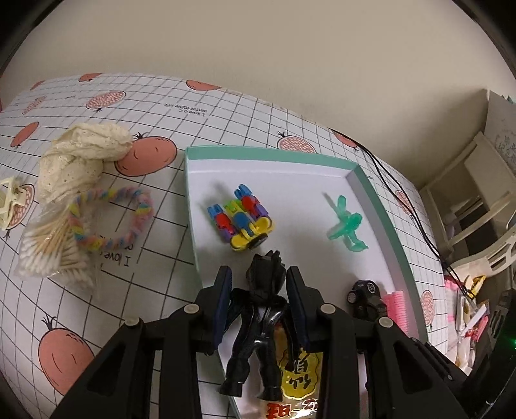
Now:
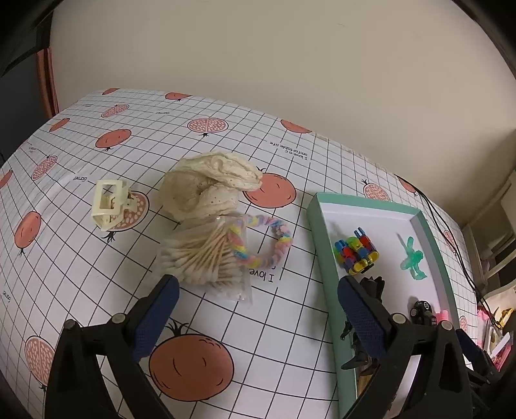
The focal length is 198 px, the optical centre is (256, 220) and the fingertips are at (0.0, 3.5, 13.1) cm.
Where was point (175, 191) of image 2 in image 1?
[46, 176]
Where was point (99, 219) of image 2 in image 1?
[0, 219]
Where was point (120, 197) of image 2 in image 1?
[9, 194]
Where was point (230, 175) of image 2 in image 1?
[84, 146]
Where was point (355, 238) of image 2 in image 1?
[234, 200]
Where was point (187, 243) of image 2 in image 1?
[38, 230]
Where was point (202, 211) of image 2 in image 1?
[57, 192]
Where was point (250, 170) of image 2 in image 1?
[107, 136]
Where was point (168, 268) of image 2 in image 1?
[23, 259]
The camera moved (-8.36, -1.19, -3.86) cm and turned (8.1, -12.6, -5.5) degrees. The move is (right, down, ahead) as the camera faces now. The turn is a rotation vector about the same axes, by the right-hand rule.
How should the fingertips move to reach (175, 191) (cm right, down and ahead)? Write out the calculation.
Same point in image 1: (46, 176)
Lens distortion: too large to triangulate
Depth by eye ~ 17.8 cm
Right of the camera ~ -7.8 cm
Down from the camera ~ -2.9 cm
Offset = (right, down, depth) - fingertips = (-7.8, -2.9, 17.8) - (0.0, 3.5, 13.1) = (-7.8, -6.4, 4.7) cm
Between the fingers? no
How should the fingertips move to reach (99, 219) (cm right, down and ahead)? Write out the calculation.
Same point in image 1: (0, 219)
Lens distortion: too large to triangulate
Depth by eye ~ 14.9 cm
Right of the camera ~ -15.4 cm
Down from the camera ~ -0.1 cm
Offset = (right, down, depth) - fingertips = (-15.4, -0.1, 14.9) - (0.0, 3.5, 13.1) = (-15.4, -3.6, 1.8) cm
Between the fingers? no
